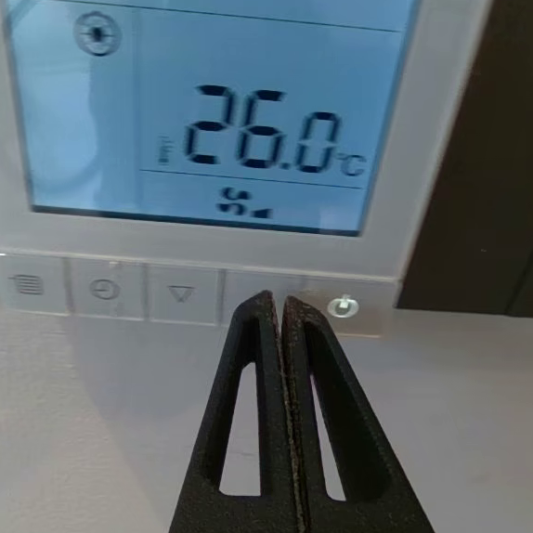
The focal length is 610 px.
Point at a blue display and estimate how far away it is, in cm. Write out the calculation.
Pixel: (205, 97)
Edge pixels: (20, 113), (388, 113)
Size in pixels = 388 − 20 = 368 px
Actual size ≈ 6.3 cm
Distance from the camera = focal length × actual size / size in pixels = 610 × 6.3 / 368 = 10.4 cm
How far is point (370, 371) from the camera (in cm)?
16.0
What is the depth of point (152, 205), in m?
0.115
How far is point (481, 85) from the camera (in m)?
0.105
